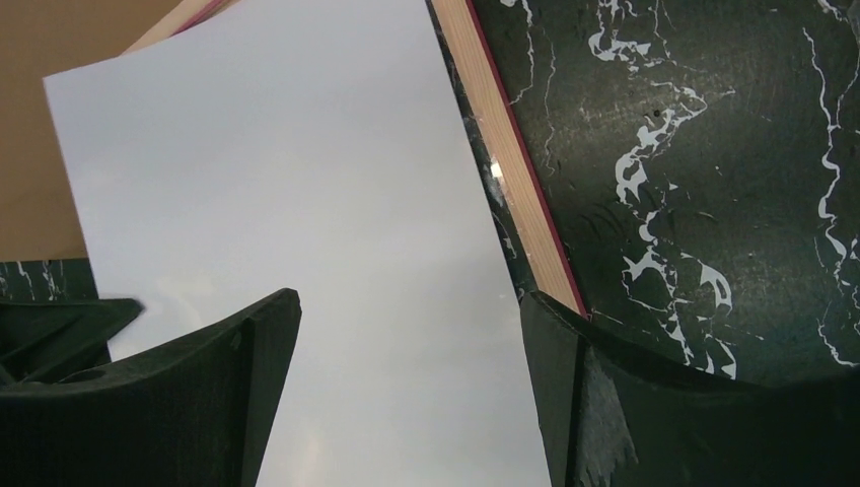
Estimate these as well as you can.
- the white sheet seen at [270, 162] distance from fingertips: 23.6 centimetres
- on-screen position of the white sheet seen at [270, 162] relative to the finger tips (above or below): above
